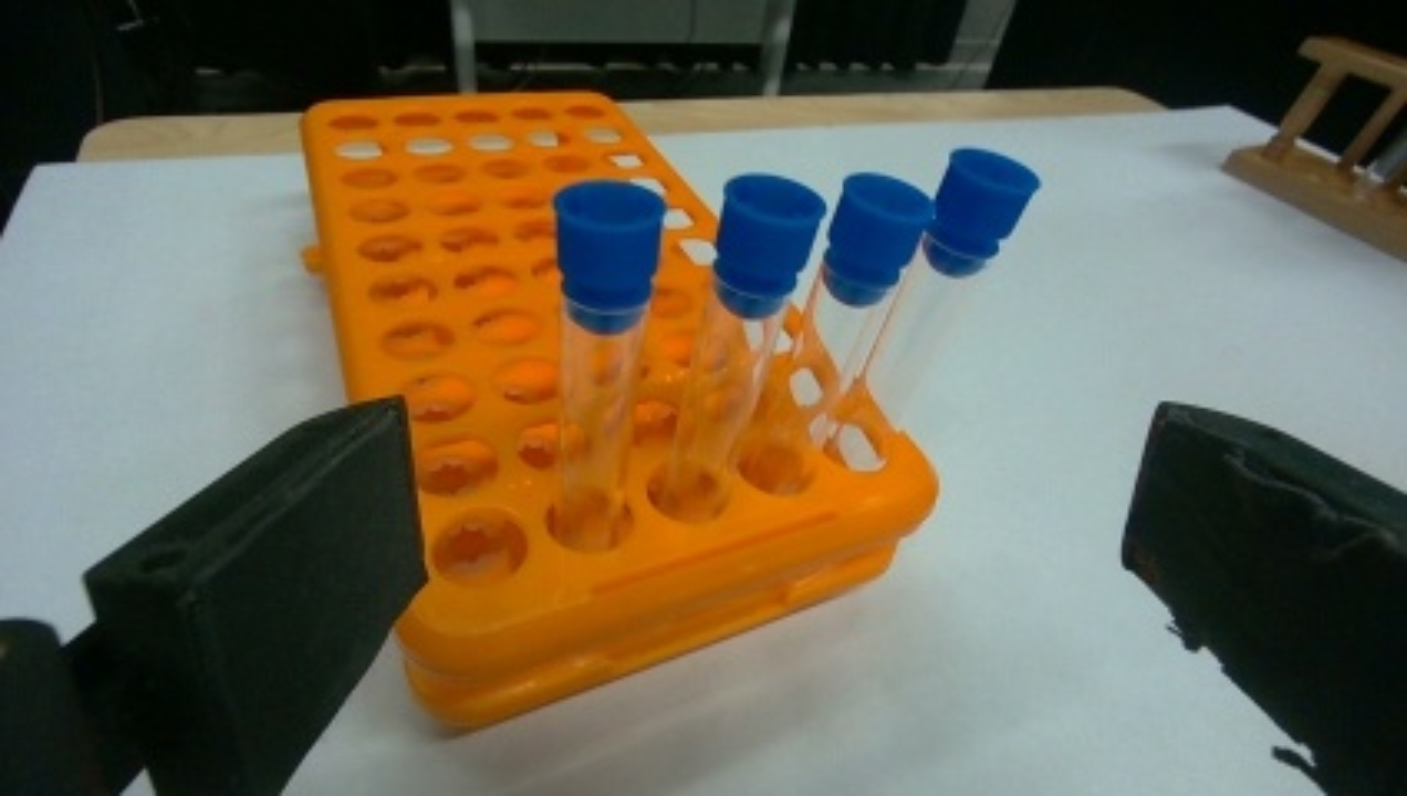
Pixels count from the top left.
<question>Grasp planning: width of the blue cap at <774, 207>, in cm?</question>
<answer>Around 1.5 centimetres, I'd say.</answer>
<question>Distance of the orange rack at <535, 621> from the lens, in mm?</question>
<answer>Looks like 134 millimetres.</answer>
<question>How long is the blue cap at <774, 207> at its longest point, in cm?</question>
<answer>I'd put the blue cap at <774, 207> at 2.2 centimetres.</answer>
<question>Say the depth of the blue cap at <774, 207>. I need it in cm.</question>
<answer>Estimated at 11.4 centimetres.</answer>
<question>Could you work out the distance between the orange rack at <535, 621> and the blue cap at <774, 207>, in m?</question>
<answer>It's about 0.086 metres.</answer>
